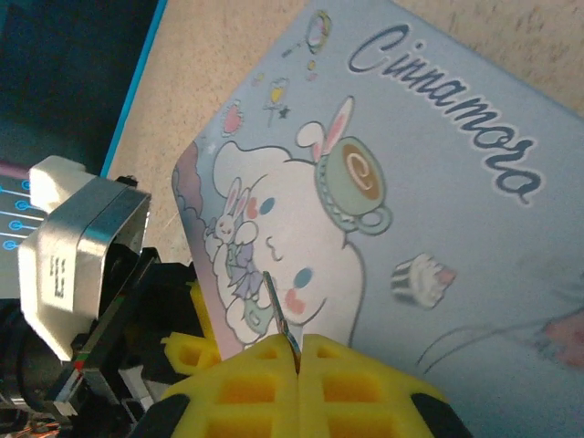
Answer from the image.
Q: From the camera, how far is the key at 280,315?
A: 118 mm.
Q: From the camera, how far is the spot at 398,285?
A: 100 mm.
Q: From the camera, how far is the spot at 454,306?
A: 90 mm.
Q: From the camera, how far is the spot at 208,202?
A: 172 mm.
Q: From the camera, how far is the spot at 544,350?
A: 76 mm.
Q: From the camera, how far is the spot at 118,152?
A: 566 mm.
